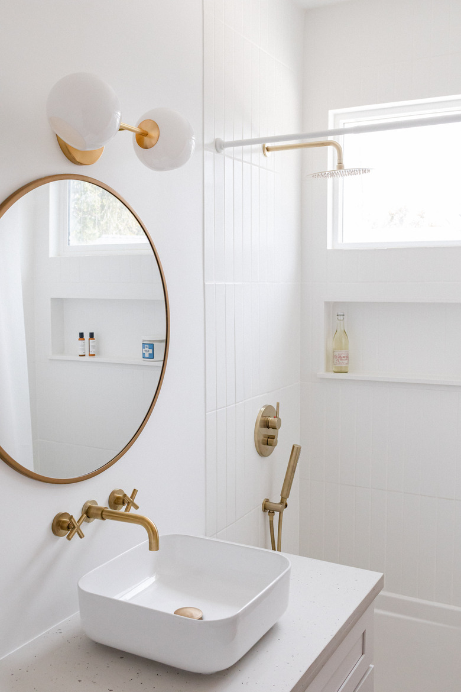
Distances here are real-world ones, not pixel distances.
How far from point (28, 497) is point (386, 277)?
62.8 inches

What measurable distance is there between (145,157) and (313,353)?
54.0 inches

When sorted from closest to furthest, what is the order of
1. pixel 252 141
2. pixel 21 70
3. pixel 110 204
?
pixel 21 70 < pixel 110 204 < pixel 252 141

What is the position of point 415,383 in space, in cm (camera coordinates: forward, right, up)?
(227, 70, -14)

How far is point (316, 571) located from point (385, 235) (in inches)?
54.2

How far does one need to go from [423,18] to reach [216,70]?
908 millimetres

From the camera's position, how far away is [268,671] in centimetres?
114

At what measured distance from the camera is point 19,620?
1.17m

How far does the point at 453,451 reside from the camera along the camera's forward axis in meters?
2.23

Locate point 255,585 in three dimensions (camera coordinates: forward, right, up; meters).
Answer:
(1.37, 0.06, -0.55)

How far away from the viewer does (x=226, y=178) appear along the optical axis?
1.86 meters

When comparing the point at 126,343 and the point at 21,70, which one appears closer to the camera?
the point at 21,70

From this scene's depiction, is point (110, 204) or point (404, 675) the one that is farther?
point (404, 675)

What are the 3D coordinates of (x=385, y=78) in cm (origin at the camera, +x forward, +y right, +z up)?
(226, 58, 100)

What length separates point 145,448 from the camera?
1.54 m

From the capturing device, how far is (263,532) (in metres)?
2.19

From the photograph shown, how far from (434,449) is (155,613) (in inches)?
57.9

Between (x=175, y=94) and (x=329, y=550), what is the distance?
6.04 ft

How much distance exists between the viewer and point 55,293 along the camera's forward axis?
122cm

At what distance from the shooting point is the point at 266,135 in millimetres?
2146

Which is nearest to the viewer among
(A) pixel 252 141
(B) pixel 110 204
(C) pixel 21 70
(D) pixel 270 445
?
(C) pixel 21 70

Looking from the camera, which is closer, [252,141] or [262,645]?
[262,645]

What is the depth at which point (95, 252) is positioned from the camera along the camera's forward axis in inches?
51.9
